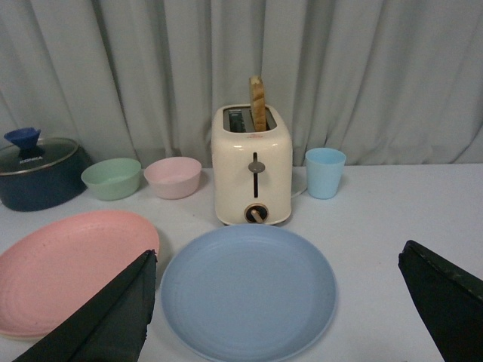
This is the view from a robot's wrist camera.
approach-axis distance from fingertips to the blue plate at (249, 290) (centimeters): 21
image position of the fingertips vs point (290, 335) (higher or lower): higher
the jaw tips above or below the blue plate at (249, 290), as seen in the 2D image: above
